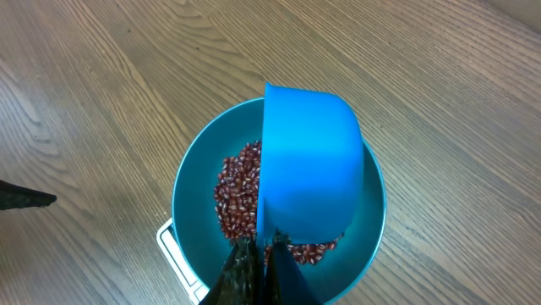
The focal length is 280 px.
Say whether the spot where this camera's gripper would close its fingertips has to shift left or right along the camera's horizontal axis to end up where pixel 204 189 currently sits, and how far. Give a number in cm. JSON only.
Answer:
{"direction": "left", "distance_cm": 6.1}

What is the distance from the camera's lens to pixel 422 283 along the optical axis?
26.6cm

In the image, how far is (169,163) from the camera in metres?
0.35

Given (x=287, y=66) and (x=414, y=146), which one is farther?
(x=287, y=66)

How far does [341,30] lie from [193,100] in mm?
213

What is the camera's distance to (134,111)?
379 mm

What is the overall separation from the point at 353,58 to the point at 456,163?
167 mm

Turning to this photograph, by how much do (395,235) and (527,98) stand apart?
0.20m

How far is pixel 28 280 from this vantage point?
0.35 m

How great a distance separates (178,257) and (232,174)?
0.385ft

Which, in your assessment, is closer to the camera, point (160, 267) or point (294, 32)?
point (160, 267)

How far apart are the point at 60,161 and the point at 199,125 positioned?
21.3 centimetres

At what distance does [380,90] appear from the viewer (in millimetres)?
322

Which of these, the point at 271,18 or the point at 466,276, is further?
the point at 271,18

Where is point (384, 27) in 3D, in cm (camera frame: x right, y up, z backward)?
(14.5, 15.5, -34.1)

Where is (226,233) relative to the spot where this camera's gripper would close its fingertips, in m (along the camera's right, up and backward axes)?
(-0.040, -0.044, -0.170)

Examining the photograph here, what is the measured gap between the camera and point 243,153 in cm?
27.4

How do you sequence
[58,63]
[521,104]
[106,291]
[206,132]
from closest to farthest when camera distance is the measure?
[206,132], [521,104], [106,291], [58,63]

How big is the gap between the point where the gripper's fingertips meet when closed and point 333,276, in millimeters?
149

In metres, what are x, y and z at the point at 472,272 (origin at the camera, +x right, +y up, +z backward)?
(0.197, -0.116, -0.261)

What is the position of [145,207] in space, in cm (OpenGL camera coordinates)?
(-15.3, -7.0, -34.1)

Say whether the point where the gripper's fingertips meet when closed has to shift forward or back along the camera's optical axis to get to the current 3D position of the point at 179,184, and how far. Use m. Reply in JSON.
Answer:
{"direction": "forward", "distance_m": 0.138}

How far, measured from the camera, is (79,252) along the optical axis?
34.4cm

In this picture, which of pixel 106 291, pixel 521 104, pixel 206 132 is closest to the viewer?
pixel 206 132

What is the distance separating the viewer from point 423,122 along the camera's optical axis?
11.97 inches

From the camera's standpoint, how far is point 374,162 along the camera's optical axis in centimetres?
20.1

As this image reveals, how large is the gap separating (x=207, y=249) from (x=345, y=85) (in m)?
0.24
